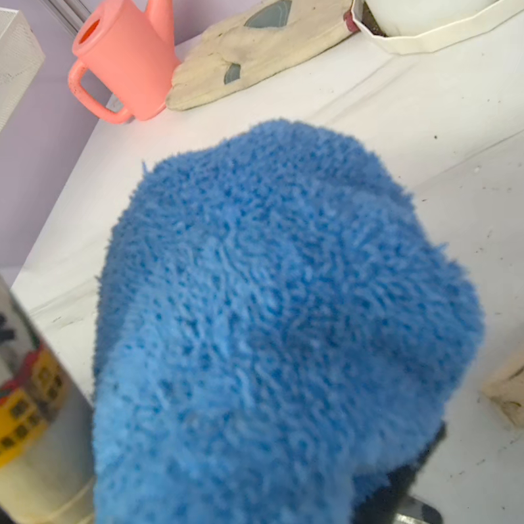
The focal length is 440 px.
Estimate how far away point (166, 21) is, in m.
0.570
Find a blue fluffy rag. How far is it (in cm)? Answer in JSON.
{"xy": [294, 323], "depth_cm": 6.0}
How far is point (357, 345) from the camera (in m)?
0.061
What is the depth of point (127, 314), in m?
0.069
